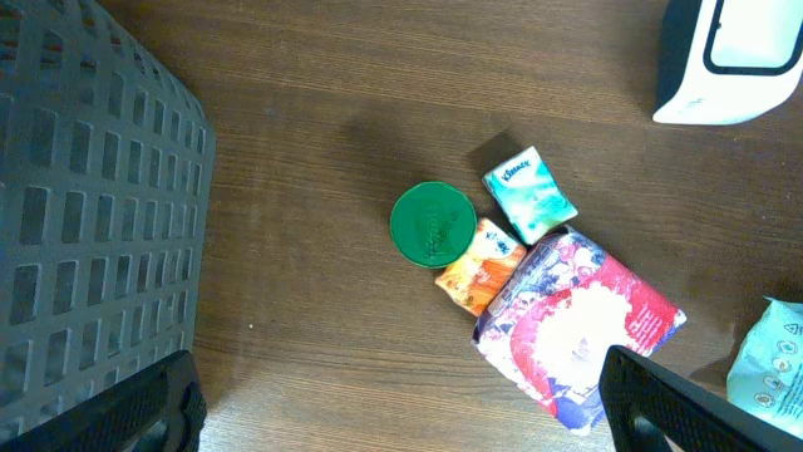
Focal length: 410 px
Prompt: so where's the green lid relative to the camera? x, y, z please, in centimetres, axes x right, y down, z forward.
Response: 2.2, -0.7, 31.0

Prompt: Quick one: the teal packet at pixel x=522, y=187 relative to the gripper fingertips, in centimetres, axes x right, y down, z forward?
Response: 10.6, -6.8, 26.5

